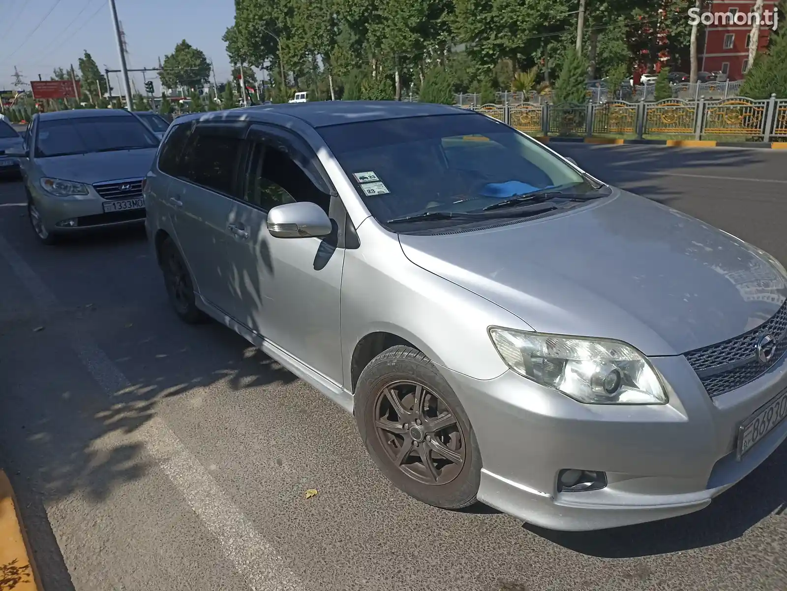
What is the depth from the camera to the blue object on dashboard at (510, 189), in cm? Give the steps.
Opposite edges: (482, 194), (538, 187)
Actual size parallel to the image plane ≈ 30.7 cm
Size in pixels = √((538 − 482)² + (194 − 187)²) = 56 px
Focal length ≈ 630 px
Depth = focal length × actual size ÷ size in pixels = 630 × 30.7 ÷ 56 = 345.4 cm
